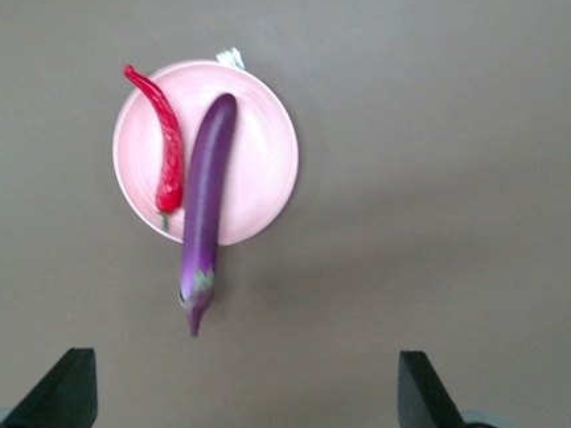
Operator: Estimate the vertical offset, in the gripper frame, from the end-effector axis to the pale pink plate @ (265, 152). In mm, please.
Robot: 44 millimetres up
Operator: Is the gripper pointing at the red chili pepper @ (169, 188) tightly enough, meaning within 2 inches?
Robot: no
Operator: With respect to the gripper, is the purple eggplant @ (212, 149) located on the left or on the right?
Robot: left
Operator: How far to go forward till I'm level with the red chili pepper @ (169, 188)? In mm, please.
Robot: 387 millimetres
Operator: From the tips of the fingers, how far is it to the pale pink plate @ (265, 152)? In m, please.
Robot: 0.40 metres
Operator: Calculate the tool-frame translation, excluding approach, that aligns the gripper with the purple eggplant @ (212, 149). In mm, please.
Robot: 63 millimetres left and 49 millimetres up
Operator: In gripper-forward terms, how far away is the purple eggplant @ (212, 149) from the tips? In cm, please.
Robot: 38 centimetres
